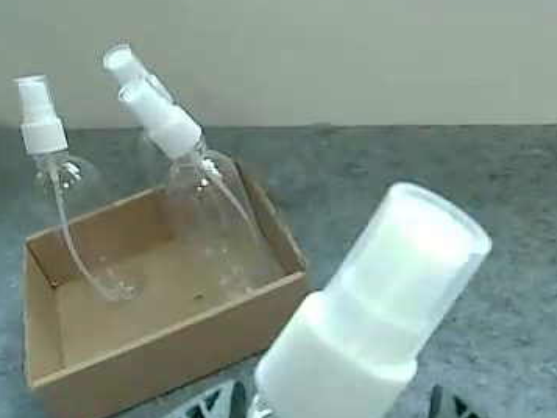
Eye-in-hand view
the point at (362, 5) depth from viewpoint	0.507 m
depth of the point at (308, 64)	0.556 m
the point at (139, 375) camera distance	0.363 m
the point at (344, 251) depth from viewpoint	0.420 m
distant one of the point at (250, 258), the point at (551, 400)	the point at (250, 258)
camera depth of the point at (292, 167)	0.507 m
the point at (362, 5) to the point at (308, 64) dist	0.068 m
